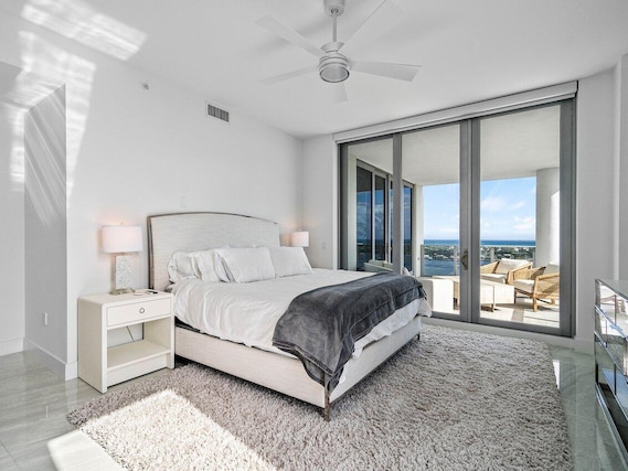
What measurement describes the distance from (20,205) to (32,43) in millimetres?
1634

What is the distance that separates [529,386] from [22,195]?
4.90 m

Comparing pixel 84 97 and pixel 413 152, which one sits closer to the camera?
pixel 84 97

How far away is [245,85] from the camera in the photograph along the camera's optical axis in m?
3.68

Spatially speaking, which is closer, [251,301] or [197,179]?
[251,301]

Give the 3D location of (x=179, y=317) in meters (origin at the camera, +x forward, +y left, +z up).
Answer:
(3.05, 1.21, -0.74)

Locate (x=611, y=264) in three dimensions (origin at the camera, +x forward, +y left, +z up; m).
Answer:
(3.48, -2.91, -0.28)

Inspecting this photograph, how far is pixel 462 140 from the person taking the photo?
441cm

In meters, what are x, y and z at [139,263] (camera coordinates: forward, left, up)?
(3.29, 1.70, -0.27)

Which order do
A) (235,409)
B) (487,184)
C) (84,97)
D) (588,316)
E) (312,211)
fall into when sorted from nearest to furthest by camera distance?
1. (235,409)
2. (84,97)
3. (588,316)
4. (487,184)
5. (312,211)

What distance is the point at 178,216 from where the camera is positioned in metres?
3.55

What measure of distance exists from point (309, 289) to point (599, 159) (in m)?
3.19

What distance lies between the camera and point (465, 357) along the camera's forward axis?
3320mm

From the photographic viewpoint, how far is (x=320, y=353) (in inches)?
83.2

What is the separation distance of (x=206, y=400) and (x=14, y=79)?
294cm

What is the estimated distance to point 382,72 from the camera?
2.64 metres

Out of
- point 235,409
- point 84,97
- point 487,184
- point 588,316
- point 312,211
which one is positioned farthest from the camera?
point 312,211

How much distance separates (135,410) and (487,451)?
84.2 inches

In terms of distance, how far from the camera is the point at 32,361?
3107mm

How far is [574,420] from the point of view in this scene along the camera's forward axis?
2257mm

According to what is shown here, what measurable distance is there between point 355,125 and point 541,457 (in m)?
4.24

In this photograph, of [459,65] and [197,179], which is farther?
[197,179]

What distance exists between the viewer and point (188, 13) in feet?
8.11
